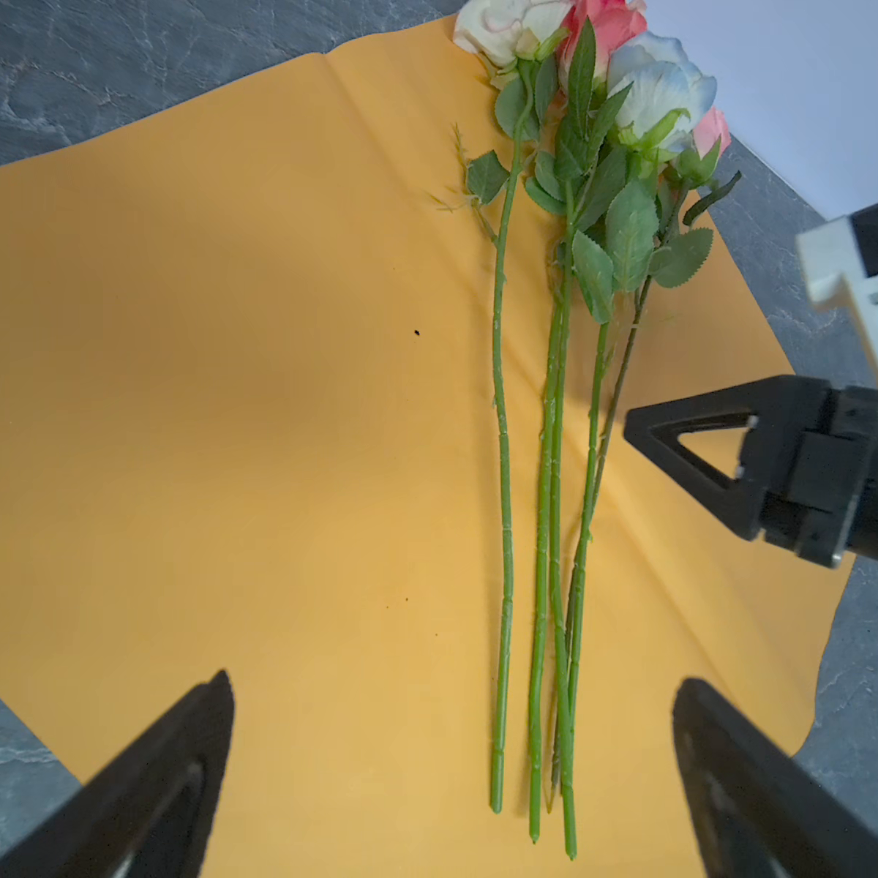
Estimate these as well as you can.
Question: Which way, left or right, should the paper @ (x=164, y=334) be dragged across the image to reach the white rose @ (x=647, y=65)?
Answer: right

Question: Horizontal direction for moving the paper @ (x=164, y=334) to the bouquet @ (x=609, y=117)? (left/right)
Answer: right

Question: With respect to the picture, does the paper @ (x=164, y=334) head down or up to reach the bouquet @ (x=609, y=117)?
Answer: up

